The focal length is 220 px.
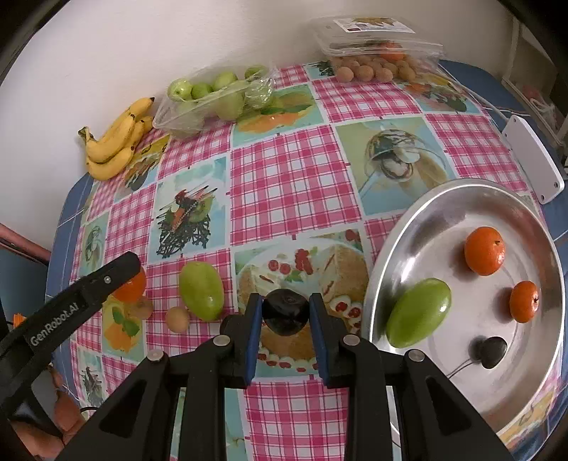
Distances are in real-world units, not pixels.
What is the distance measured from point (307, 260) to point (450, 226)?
0.132 meters

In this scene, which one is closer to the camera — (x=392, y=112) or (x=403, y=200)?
(x=403, y=200)

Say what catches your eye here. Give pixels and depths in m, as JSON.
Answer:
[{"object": "dark purple plum", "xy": [284, 314], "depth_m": 0.117}]

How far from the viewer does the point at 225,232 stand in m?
0.210

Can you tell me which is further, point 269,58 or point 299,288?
point 269,58

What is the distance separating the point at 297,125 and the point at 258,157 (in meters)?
0.062

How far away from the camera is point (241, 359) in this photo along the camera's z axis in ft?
0.235

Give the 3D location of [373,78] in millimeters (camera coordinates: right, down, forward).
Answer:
(131, -238, 227)

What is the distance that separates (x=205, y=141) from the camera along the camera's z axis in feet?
0.871

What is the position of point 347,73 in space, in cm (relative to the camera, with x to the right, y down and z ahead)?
(9.1, -24.1, 22.9)

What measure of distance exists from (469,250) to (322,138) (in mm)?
182

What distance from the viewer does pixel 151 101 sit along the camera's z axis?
0.295m

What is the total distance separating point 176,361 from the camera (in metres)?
0.068

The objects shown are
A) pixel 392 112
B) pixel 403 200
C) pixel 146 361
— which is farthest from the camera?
pixel 392 112

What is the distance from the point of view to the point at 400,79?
0.219 m

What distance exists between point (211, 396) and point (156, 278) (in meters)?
0.208

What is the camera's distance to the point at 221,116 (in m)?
0.253

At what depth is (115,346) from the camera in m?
0.207
